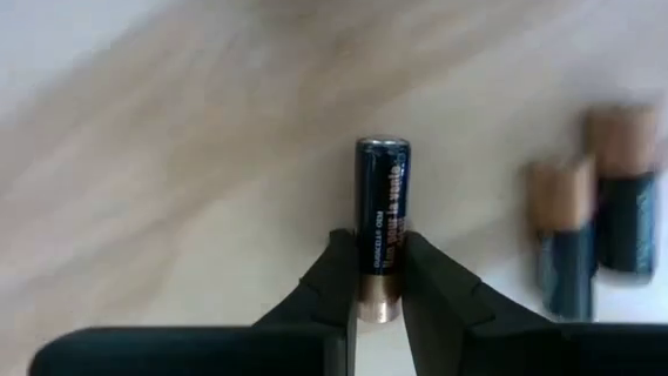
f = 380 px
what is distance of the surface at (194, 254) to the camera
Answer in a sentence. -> The surface at (194, 254) lies at roughly 10.9 centimeters from the camera.
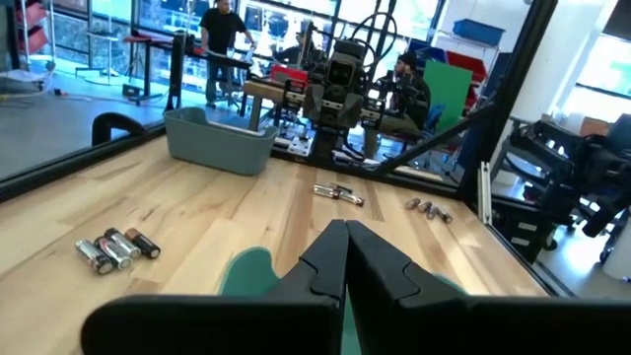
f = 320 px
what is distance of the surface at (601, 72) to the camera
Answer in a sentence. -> The surface at (601, 72) lies at roughly 309.1 centimeters from the camera.
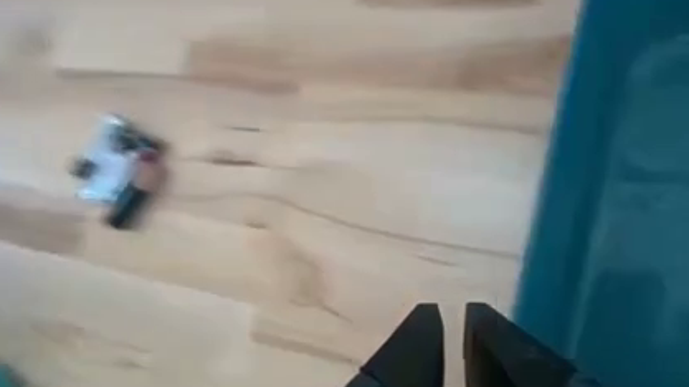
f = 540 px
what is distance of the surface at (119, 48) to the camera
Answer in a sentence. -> The surface at (119, 48) lies at roughly 40.6 centimeters from the camera.
